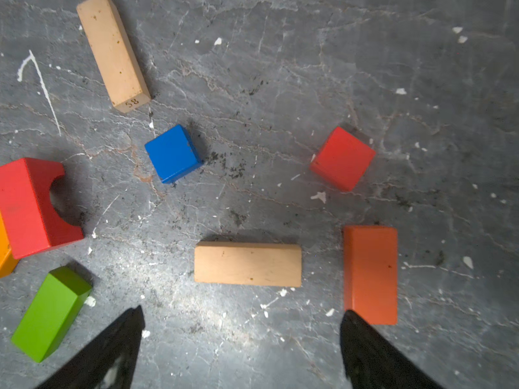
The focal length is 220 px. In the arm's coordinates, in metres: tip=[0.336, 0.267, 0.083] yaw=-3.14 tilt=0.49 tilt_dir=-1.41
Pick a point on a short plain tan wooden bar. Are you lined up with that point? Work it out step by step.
Short plain tan wooden bar: at (248, 265)
Where the gripper would land: (244, 274)
Error right in the image ≈ 0.003 m
Error up in the image ≈ 0.006 m
Image right, in the arm's axes = (cos(yaw), sin(yaw)) = (cos(-3.14), sin(-3.14)) = (-1.000, -0.002)
Image up, in the arm's axes = (-sin(yaw), cos(yaw)) = (0.002, -1.000)
Move = error right · image right + error up · image up = 0.003 · (-1.000, -0.002) + 0.006 · (0.002, -1.000) = (-0.003, -0.006) m
Goal = tip + move = (0.336, 0.267) + (-0.003, -0.006) = (0.333, 0.261) m
Length of the move = √((-0.003)² + (-0.006)²) = 0.007 m
Lined up (within 0.02 m)? 0.007 < 0.02, so yes
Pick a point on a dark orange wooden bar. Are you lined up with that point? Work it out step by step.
Dark orange wooden bar: at (370, 273)
Where the gripper would land: (244, 274)
Error right in the image ≈ 0.084 m
Error up in the image ≈ 0.003 m
Image right, in the arm's axes = (cos(yaw), sin(yaw)) = (cos(-3.14), sin(-3.14)) = (-1.000, -0.002)
Image up, in the arm's axes = (-sin(yaw), cos(yaw)) = (0.002, -1.000)
Move = error right · image right + error up · image up = 0.084 · (-1.000, -0.002) + 0.003 · (0.002, -1.000) = (-0.084, -0.003) m
Goal = tip + move = (0.336, 0.267) + (-0.084, -0.003) = (0.252, 0.264) m
Length of the move = √((-0.084)² + (-0.003)²) = 0.084 m
Lined up (within 0.02 m)? 0.084 ≥ 0.02, so no
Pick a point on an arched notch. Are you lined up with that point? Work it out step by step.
Arched notch: at (28, 205)
Where the gripper would land: (244, 274)
Error right in the image ≈ -0.147 m
Error up in the image ≈ 0.045 m
Image right, in the arm's axes = (cos(yaw), sin(yaw)) = (cos(-3.14), sin(-3.14)) = (-1.000, -0.002)
Image up, in the arm's axes = (-sin(yaw), cos(yaw)) = (0.002, -1.000)
Move = error right · image right + error up · image up = -0.147 · (-1.000, -0.002) + 0.045 · (0.002, -1.000) = (0.147, -0.045) m
Goal = tip + move = (0.336, 0.267) + (0.147, -0.045) = (0.483, 0.222) m
Length of the move = √(0.147² + (-0.045)²) = 0.154 m
Lined up (within 0.02 m)? 0.154 ≥ 0.02, so no
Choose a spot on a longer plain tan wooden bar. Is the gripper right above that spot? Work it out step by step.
Longer plain tan wooden bar: at (114, 54)
Where the gripper would land: (244, 274)
Error right in the image ≈ -0.094 m
Error up in the image ≈ 0.147 m
Image right, in the arm's axes = (cos(yaw), sin(yaw)) = (cos(-3.14), sin(-3.14)) = (-1.000, -0.002)
Image up, in the arm's axes = (-sin(yaw), cos(yaw)) = (0.002, -1.000)
Move = error right · image right + error up · image up = -0.094 · (-1.000, -0.002) + 0.147 · (0.002, -1.000) = (0.094, -0.147) m
Goal = tip + move = (0.336, 0.267) + (0.094, -0.147) = (0.430, 0.120) m
Length of the move = √(0.094² + (-0.147)²) = 0.174 m
Lined up (within 0.02 m)? 0.174 ≥ 0.02, so no
